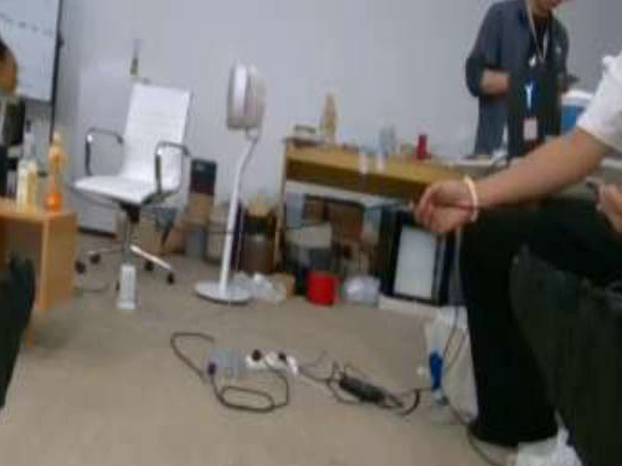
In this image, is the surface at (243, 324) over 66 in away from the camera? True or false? True
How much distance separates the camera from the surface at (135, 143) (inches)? Estimated at 141.4 in.
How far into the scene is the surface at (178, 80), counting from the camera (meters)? It's about 4.798 m away.
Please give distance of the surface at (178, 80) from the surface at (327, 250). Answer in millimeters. Looks like 1726 mm.
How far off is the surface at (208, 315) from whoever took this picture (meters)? It's about 2.941 m away.
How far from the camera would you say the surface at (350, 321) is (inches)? Maybe 133.5 in.
